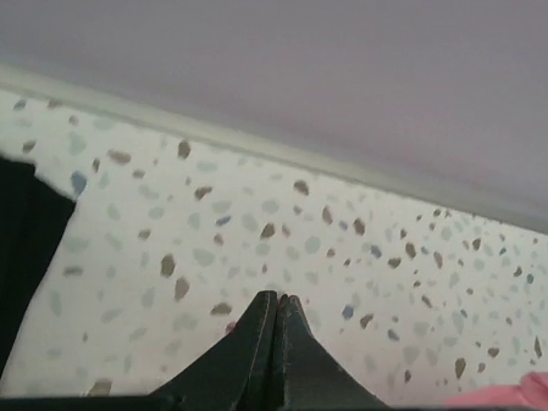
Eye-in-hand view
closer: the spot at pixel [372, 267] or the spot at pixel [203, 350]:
spot at pixel [203, 350]
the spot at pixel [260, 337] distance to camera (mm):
103
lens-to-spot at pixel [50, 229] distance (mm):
396
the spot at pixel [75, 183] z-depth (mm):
427
